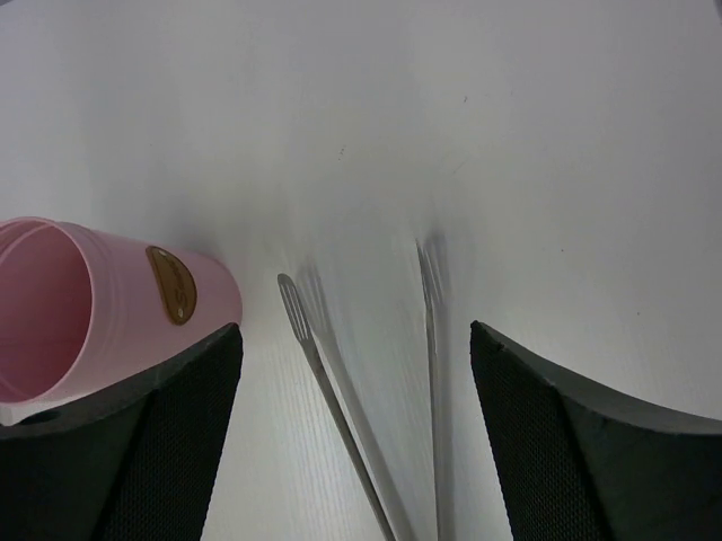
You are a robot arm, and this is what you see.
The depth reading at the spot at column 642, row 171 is 0.312 metres.
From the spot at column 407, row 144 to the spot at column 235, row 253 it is 0.171 metres.
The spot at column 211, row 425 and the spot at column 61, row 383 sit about 0.157 metres from each other.
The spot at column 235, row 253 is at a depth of 0.380 metres.
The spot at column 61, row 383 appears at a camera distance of 0.225 metres.
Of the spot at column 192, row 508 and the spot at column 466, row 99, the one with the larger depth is the spot at column 466, row 99.
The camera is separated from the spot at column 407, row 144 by 0.354 metres.
